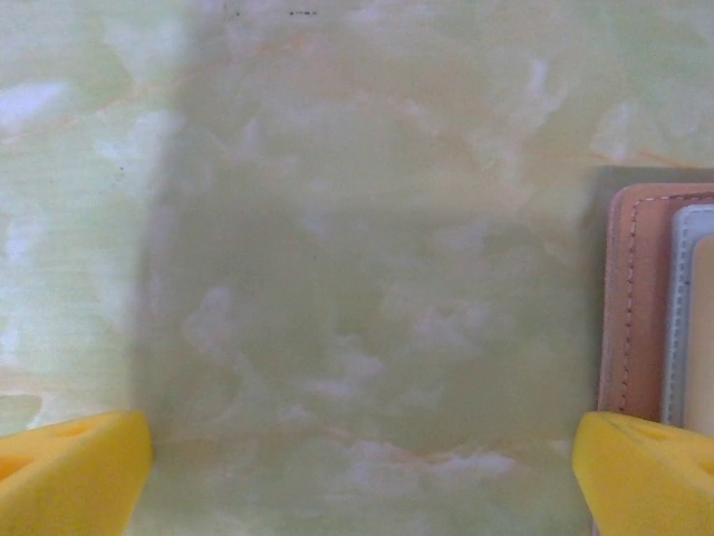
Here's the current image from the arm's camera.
Prompt: depth from camera for the point at (671, 333)
Answer in cm. Just the number.
Response: 9.0

Prompt: Can you tell how far the point at (138, 228) is from the camera (cm)? Just the number.
Response: 9.2

Prompt: What's the z-distance of the point at (710, 266) from the camera (cm)? Just the number.
Response: 8.1

Prompt: How far into the scene is the point at (346, 147), counting from the camera (cm)? Just the number.
Response: 9.0

Prompt: What's the camera depth reading for the point at (455, 199) (cm)? Just the number.
Response: 9.1

Prompt: Check whether the distance from the camera to the point at (589, 250) exceeds 20 centimeters. Reply YES or NO.
Response: NO.

Prompt: depth from camera for the point at (529, 279)
Answer in cm. Just the number.
Response: 9.2

